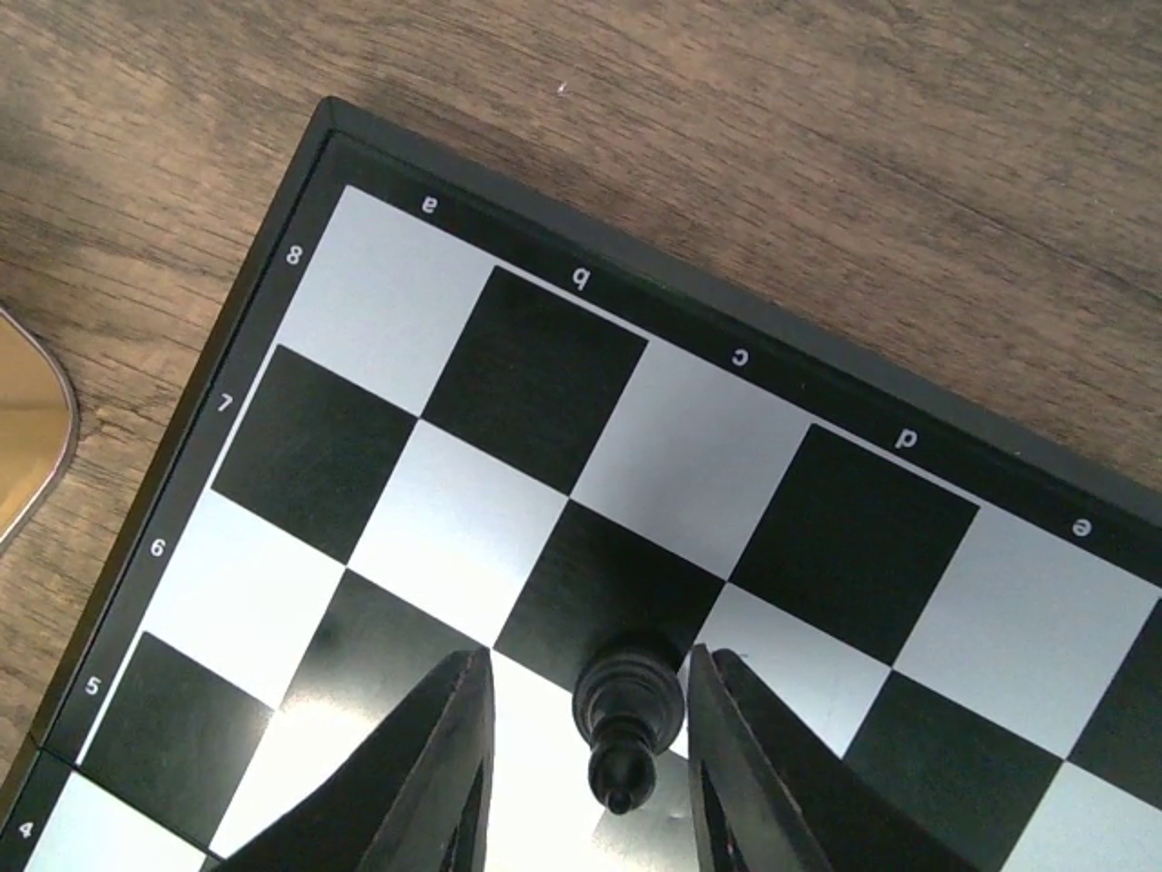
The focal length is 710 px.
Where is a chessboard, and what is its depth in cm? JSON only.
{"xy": [474, 422], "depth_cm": 13.0}
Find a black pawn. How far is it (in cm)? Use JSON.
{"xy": [627, 698], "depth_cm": 11.6}
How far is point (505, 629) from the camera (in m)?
0.130
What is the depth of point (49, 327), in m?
0.159
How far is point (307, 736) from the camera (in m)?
0.135
